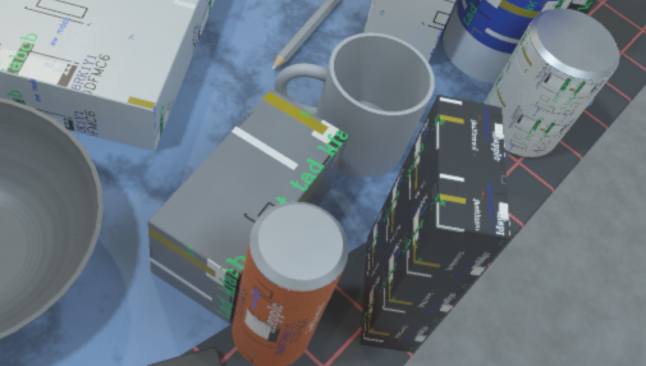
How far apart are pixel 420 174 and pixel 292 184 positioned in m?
0.096

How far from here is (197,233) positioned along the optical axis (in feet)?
1.382

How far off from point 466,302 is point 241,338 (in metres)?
1.171

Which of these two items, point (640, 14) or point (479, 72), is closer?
point (479, 72)

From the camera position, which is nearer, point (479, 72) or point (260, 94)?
point (260, 94)

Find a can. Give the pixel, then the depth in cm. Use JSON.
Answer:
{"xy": [287, 282], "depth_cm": 34.9}

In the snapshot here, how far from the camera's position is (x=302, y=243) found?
14.21 inches

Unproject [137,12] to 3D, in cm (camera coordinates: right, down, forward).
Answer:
(-14.4, -13.3, 54.0)

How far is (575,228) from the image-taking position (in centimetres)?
170.4

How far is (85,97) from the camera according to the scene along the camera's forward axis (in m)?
0.494

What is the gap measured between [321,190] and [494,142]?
6.56 inches

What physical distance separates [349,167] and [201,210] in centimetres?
15.5

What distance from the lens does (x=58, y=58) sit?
502 millimetres

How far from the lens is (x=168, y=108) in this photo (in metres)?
0.544

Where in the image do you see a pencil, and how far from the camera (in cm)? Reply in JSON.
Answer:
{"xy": [307, 28], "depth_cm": 62.3}

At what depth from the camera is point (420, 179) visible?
0.392 meters

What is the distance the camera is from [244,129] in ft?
1.543

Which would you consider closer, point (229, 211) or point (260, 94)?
point (229, 211)

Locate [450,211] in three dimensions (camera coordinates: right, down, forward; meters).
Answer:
(0.064, 0.014, 0.344)
